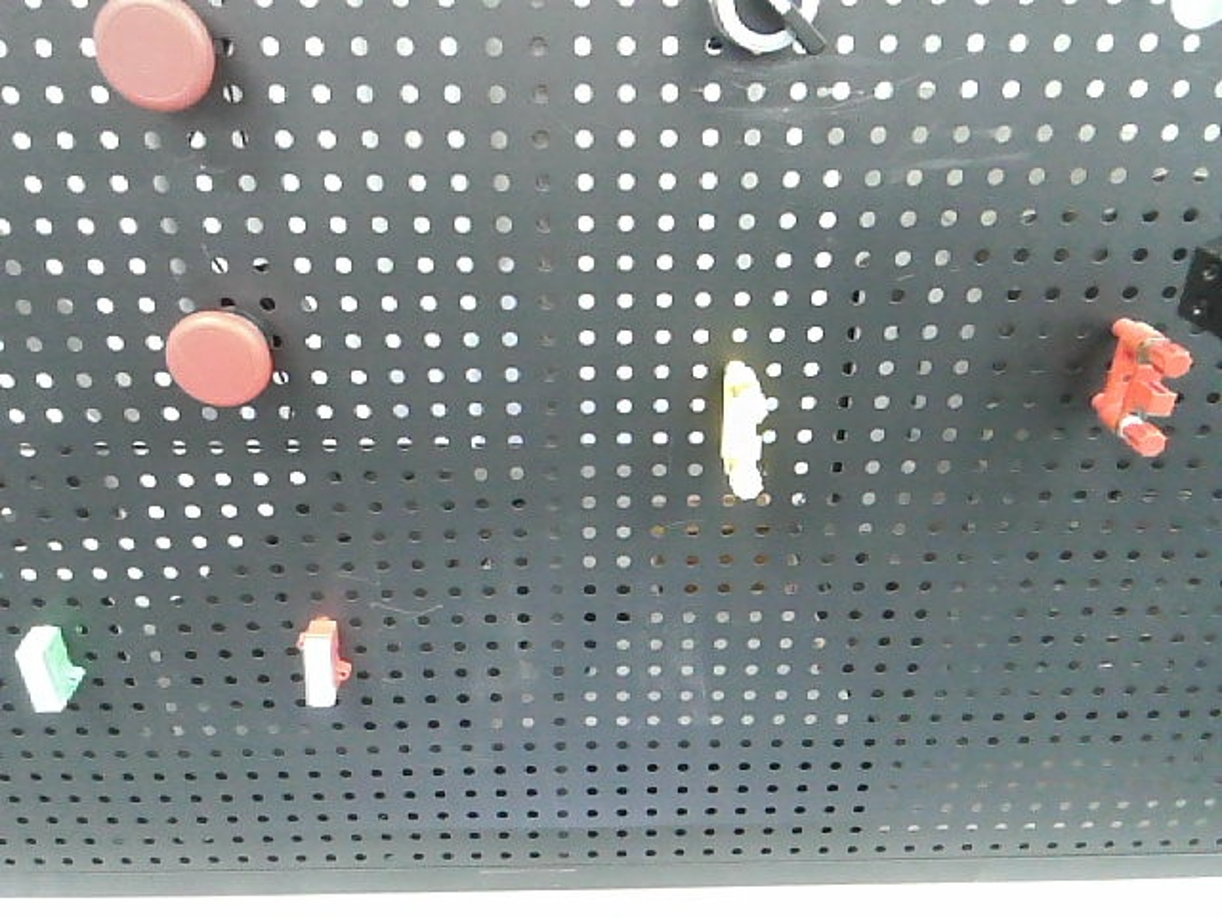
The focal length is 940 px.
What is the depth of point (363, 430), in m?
0.40
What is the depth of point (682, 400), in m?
0.40
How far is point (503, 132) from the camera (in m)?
0.35
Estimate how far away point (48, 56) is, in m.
0.33
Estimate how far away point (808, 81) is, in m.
0.35
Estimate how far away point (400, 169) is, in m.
0.35
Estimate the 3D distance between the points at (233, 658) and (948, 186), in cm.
38.4
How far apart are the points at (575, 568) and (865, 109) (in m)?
0.23
